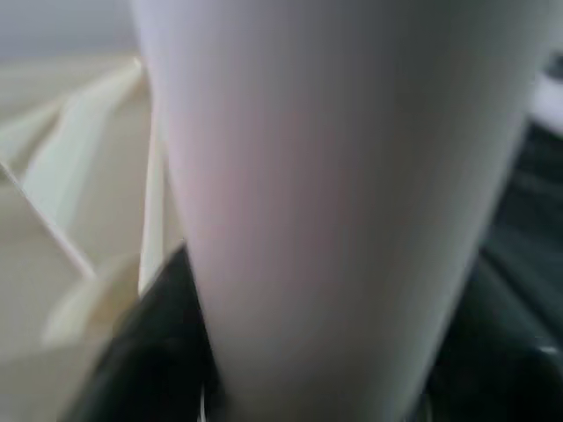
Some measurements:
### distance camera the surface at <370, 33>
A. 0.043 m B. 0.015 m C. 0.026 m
A

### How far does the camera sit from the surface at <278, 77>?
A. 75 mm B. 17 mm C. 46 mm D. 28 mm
C

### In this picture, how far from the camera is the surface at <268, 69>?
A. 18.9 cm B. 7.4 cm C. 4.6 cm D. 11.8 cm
C

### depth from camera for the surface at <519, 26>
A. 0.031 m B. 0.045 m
B

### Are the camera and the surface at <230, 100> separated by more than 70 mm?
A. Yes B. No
B

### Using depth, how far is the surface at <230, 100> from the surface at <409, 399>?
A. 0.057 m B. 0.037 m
A

